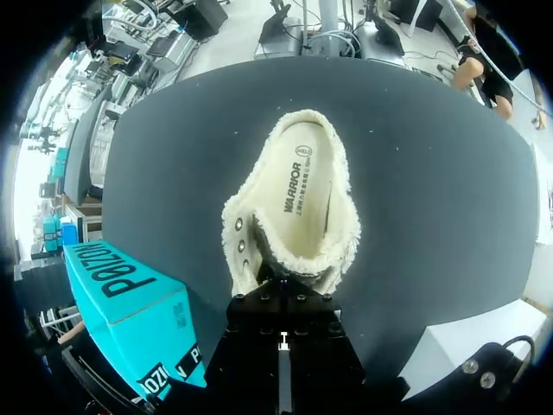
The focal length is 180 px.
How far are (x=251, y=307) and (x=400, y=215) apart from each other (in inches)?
7.91

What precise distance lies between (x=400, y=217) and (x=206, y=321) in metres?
0.311

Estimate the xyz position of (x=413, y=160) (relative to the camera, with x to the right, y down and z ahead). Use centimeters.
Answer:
(18.3, -6.4, 18.6)

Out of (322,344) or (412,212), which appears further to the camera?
(412,212)

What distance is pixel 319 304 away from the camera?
0.083 meters

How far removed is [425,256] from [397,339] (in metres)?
0.123

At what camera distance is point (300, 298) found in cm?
8.7

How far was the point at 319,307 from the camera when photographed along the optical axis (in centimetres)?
8.1

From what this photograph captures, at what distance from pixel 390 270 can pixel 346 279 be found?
0.186ft

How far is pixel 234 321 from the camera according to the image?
71 millimetres

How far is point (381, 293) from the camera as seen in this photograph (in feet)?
0.598

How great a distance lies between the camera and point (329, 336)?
63mm

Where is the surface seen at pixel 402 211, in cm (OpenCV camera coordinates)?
(15.5, 0.3, 18.6)

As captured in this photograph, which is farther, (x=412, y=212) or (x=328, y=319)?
(x=412, y=212)

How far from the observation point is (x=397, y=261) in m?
0.181

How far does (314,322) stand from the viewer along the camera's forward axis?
72 mm

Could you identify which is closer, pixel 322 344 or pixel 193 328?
pixel 322 344

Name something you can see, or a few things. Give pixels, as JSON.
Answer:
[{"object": "teal shoebox", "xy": [130, 303]}, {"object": "fleecy tongue", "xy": [285, 268]}]
